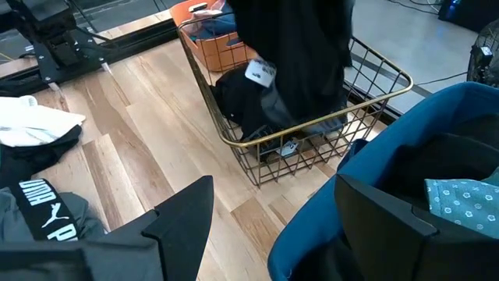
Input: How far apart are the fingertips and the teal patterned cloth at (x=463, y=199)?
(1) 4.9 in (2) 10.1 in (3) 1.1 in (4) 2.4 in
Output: (1) 4.9 in
